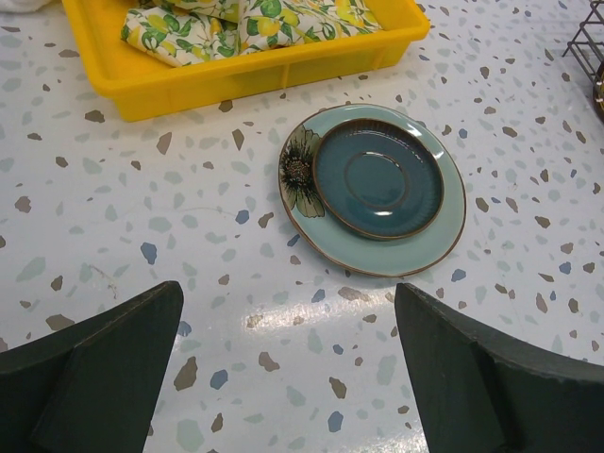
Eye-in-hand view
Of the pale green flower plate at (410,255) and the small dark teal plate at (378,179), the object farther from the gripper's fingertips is the small dark teal plate.
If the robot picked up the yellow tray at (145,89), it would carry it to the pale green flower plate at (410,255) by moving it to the right in the frame.
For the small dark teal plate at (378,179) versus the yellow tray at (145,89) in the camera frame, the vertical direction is down.
